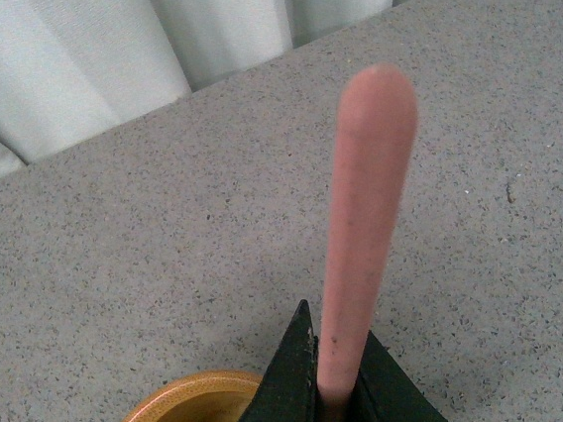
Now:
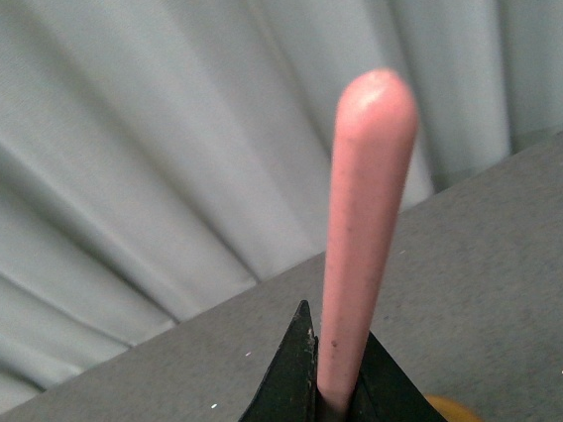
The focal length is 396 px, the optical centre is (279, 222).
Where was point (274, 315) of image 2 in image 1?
[41, 213]
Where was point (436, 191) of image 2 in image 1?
[296, 49]
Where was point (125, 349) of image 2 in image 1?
out of view
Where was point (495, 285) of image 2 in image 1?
hidden
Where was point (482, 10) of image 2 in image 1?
out of view
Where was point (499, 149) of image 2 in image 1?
out of view
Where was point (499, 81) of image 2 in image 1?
out of view
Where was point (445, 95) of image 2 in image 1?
out of view
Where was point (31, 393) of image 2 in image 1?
out of view
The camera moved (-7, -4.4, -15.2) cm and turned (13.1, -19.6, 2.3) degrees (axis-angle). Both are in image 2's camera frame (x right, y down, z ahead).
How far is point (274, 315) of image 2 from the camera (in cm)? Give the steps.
In image 1: (41, 213)
Lens distortion: small
Without the rotation = (41, 213) rotated by (-13.1, 19.6, -2.3) degrees = (198, 307)
Parallax in x = 198 - 274 = -76 px
Pixels from centre = 198 - 279 = -81 px
Depth = (focal length × move right - pixels from centre × move ahead) / parallax = (396 × (-7) - (-81) × (-15.2)) / (-76) = (-2772 - 1231.2) / (-76) = -4003.2 / (-76) = 52.7 cm
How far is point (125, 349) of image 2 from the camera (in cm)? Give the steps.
In image 1: out of view, so can't triangulate
Estimated depth ≈ 59.7 cm
